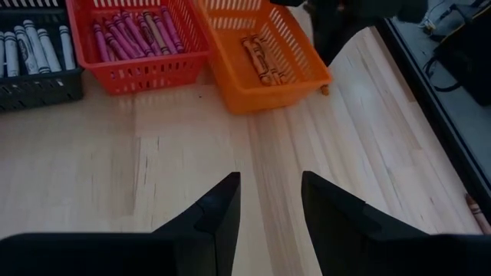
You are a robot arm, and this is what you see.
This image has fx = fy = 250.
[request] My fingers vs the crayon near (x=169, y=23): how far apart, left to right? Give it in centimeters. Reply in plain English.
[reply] Measured sideways from the fingers, the position of the crayon near (x=169, y=23) is 10.5 cm left.
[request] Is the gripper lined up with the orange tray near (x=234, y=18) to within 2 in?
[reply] No
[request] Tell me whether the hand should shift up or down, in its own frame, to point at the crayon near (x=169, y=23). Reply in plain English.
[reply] To aim directly at the crayon near (x=169, y=23), the end effector must shift, in its own frame, up.
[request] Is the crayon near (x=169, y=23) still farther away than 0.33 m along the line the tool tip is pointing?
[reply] No
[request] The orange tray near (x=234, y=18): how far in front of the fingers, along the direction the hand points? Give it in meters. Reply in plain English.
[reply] The forward distance from the fingertips along the gripper's axis to the orange tray near (x=234, y=18) is 0.261 m.
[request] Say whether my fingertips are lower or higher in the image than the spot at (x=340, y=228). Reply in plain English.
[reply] In the image, the fingertips appear higher than the spot at (x=340, y=228).
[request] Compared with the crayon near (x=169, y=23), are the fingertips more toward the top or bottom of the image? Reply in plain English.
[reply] The fingertips are nearer the bottom of the image than the crayon near (x=169, y=23).
